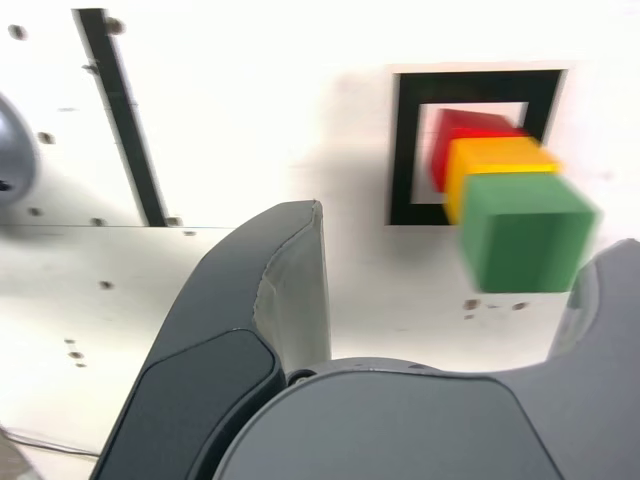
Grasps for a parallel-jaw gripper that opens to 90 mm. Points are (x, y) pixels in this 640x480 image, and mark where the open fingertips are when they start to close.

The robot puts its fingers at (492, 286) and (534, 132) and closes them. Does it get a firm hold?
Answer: Yes

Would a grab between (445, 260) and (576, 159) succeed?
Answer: Yes

